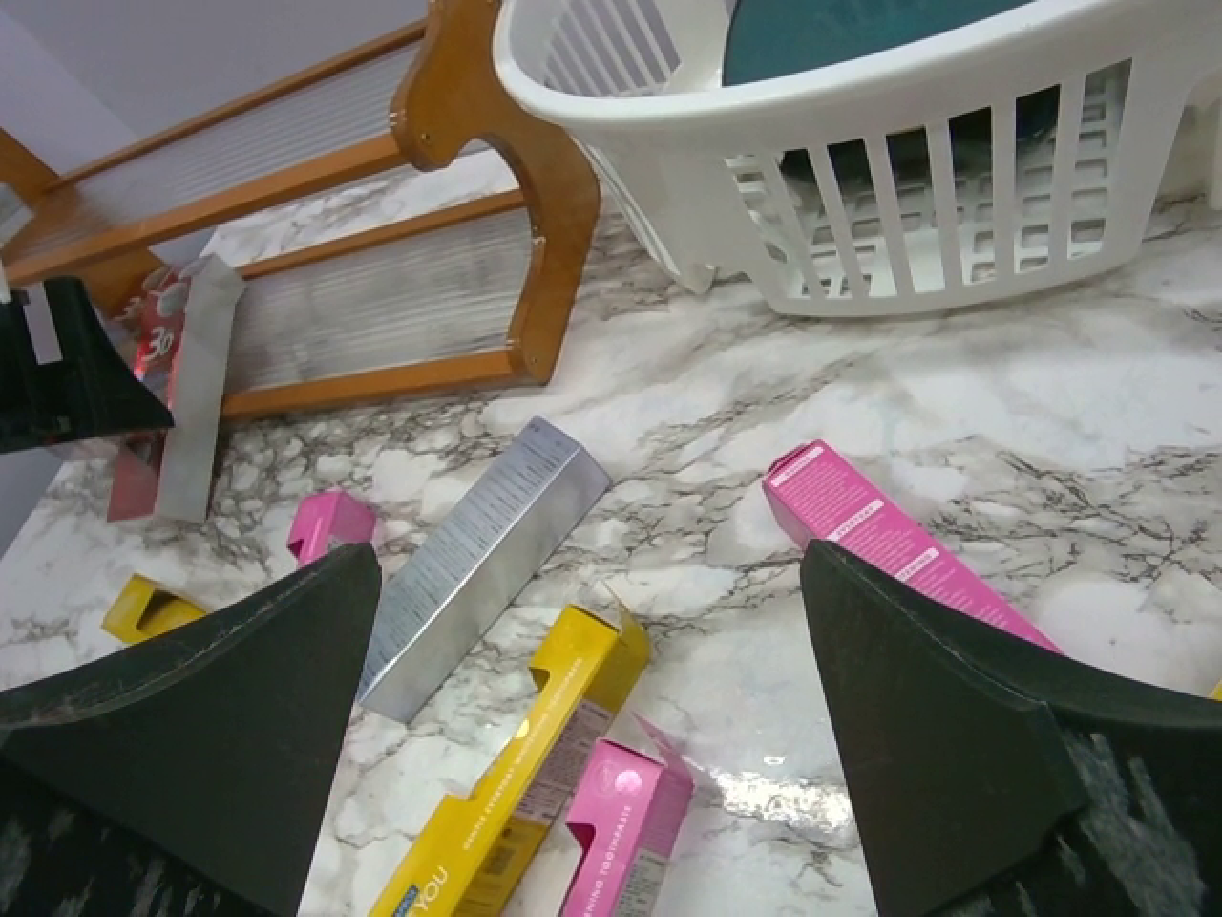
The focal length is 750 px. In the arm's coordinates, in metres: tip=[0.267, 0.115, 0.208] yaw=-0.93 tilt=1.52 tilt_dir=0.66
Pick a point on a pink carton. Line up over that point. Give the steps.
Pink carton: at (631, 801)
Where the gripper would land: (811, 784)
Offset right in the image ~ -0.061 m
Offset up in the image ~ -0.007 m
Image right, in the arm's axes = (cos(yaw), sin(yaw)) = (cos(-0.93), sin(-0.93)) = (0.598, -0.802)
Image up, in the arm's axes = (-sin(yaw), cos(yaw)) = (0.802, 0.598)
Move = offset right * image right + offset up * image up = -0.061 * (0.598, -0.802) + (-0.007) * (0.802, 0.598) = (-0.042, 0.045) m
Target = tip + move = (0.267, 0.115) + (-0.042, 0.045) = (0.225, 0.160) m
Distance to move = sqrt((-0.042)**2 + 0.045**2) = 0.062 m
Lined up before moving (within 0.02 m)? 0.062 >= 0.02, so no
